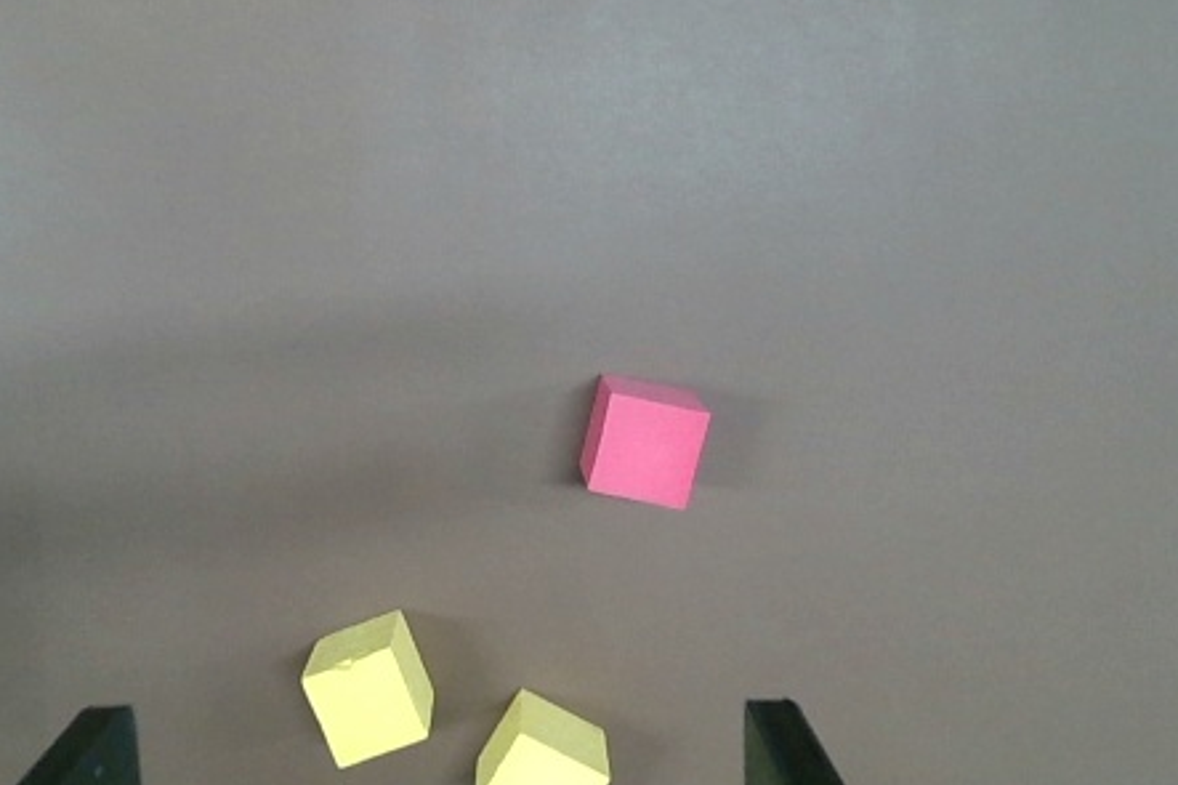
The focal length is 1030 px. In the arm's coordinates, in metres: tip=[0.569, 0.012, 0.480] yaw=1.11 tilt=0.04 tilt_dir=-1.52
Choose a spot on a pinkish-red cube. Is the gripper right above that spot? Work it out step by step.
Pinkish-red cube: at (644, 445)
Spot straight below the gripper: (511, 336)
Offset right in the image ≈ 0.077 m
Offset up in the image ≈ -0.057 m
Image right, in the arm's axes = (cos(yaw), sin(yaw)) = (cos(1.11), sin(1.11)) = (0.445, 0.896)
Image up, in the arm's axes = (-sin(yaw), cos(yaw)) = (-0.896, 0.445)
Move = offset right × image right + offset up × image up = 0.077 × (0.445, 0.896) + (-0.057) × (-0.896, 0.445) = (0.085, 0.044) m
Target = tip + move = (0.569, 0.012) + (0.085, 0.044) = (0.654, 0.056) m
Length of the move = √(0.085² + 0.044²) = 0.096 m
Lined up (within 0.02 m)? 0.096 ≥ 0.02, so no
